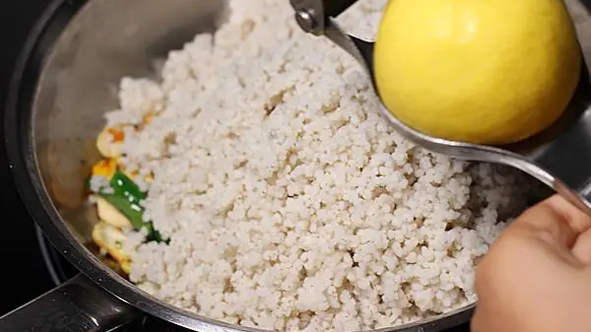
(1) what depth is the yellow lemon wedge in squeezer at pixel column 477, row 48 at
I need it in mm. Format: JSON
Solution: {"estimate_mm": 360}
